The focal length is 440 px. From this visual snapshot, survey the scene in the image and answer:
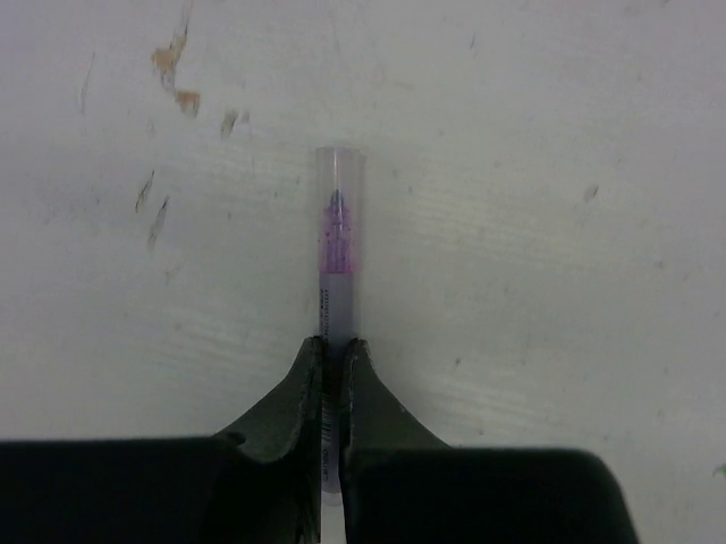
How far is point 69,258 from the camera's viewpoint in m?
0.148

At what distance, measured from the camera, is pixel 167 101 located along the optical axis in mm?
142

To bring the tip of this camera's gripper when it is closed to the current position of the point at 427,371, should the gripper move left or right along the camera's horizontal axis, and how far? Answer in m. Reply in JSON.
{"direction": "right", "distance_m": 0.028}

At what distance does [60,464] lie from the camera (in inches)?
1.29

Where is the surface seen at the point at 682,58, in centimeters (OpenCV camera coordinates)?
(10.0, -7.0, 14.0)

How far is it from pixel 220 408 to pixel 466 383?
0.087m

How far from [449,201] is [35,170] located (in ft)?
0.450

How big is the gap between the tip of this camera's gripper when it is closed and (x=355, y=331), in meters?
0.007

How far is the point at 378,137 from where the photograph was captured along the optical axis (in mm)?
143

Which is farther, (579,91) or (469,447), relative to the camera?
(469,447)

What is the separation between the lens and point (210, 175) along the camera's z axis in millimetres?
145

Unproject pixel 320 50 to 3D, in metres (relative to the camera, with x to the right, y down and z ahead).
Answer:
(-0.016, -0.072, 0.140)

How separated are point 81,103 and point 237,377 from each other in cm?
10.4

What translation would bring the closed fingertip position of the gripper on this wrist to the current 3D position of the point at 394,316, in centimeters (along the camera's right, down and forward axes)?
(1.6, -1.0, 0.3)

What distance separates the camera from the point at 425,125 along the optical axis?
0.143 meters

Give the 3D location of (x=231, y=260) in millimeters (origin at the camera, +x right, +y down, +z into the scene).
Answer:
(-46, -5, 148)

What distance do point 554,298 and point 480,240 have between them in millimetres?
33

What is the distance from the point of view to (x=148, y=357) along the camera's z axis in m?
0.153

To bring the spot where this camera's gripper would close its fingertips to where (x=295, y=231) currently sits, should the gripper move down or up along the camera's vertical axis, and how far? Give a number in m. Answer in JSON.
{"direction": "up", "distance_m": 0.039}

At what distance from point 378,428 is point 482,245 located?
85 mm

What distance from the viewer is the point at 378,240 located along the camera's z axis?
147 millimetres

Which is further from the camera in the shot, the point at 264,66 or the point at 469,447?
the point at 469,447

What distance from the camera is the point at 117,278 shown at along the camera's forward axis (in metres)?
0.149

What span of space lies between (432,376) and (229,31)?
13.2 centimetres
